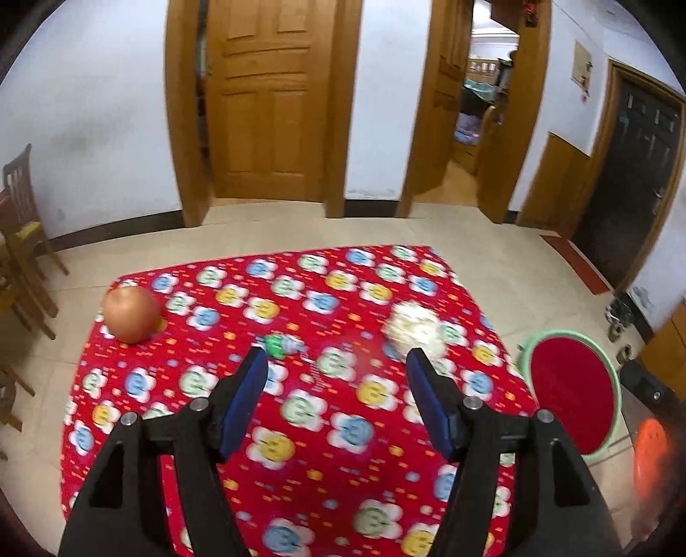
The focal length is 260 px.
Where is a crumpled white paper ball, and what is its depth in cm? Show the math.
Position in the image: (414, 330)
Opposite edges: (383, 327), (443, 336)
Apparent size = √((443 − 383)² + (336 − 327)²) = 61 px
True size ≈ 6.3 cm
Depth = focal length × true size / apparent size = 260 × 6.3 / 61 = 26.9 cm
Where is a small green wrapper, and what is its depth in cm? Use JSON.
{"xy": [279, 345], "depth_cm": 25.5}
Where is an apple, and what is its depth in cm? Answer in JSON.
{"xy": [131, 314], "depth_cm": 22.3}
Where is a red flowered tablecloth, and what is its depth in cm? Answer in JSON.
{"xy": [300, 429], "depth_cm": 20.5}
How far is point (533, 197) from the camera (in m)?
1.655
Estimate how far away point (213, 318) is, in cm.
28.5
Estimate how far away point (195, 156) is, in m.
1.259
